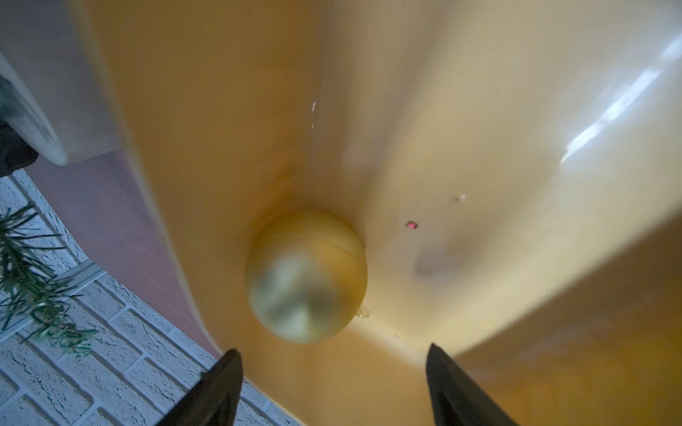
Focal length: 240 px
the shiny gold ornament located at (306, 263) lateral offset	left 0.5 inches
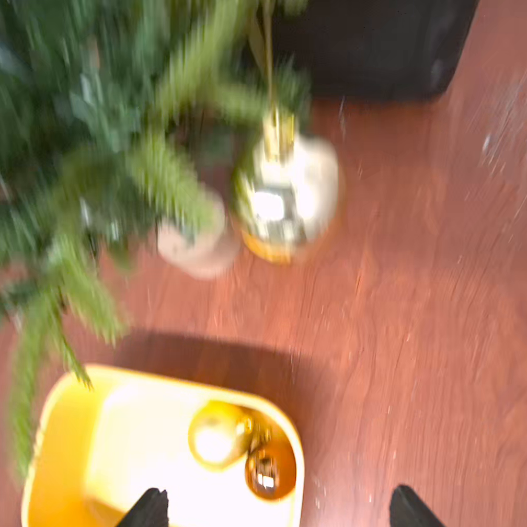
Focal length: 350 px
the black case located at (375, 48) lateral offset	right 3.1 inches
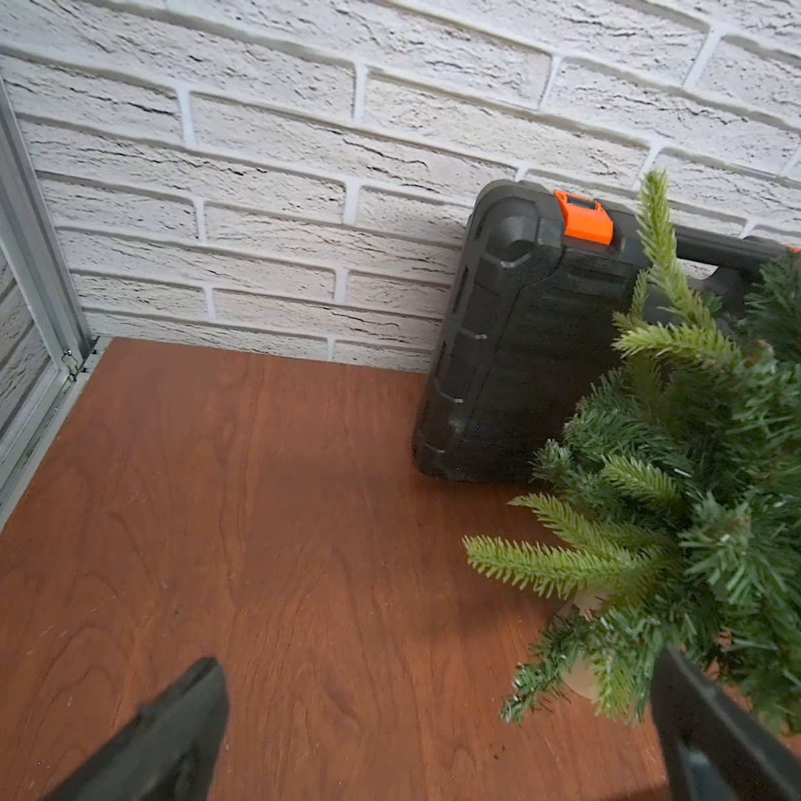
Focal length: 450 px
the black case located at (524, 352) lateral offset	right 2.6 inches
